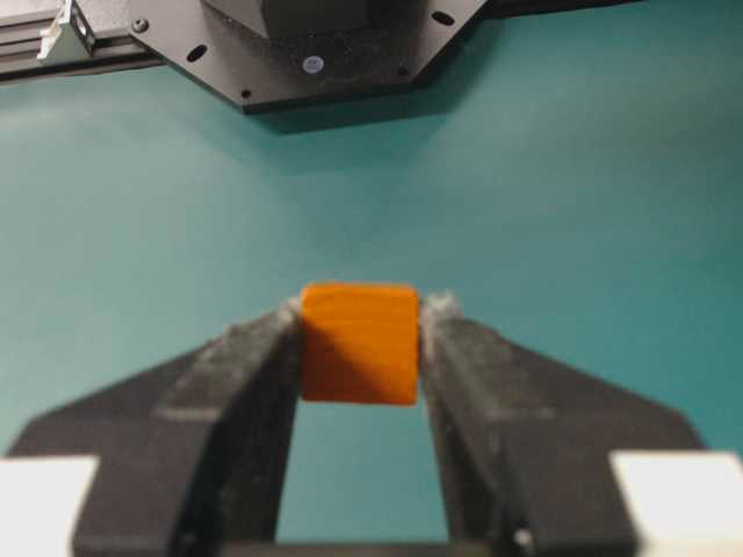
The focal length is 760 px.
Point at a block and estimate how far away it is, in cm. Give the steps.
Position in the image: (361, 344)
Edges: (359, 283), (359, 403)
Span in pixels = 403 - 283 = 120 px
Physical span: about 2.4 cm
Distance = focal length * physical span / span in pixels = 760 * 2.4 / 120 = 15.2 cm
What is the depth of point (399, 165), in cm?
33.8
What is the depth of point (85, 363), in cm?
30.6
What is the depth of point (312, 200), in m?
0.334
